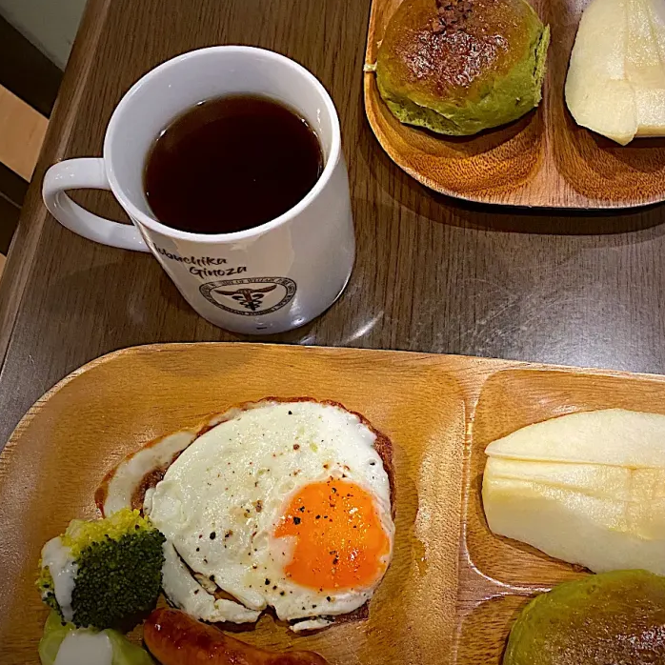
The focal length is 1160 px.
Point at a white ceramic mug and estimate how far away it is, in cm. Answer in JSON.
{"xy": [235, 259], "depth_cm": 42.5}
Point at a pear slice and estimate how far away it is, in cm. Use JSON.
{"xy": [621, 493], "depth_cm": 44.2}
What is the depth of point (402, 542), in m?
0.448
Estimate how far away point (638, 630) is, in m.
0.407
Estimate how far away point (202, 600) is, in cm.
43.5
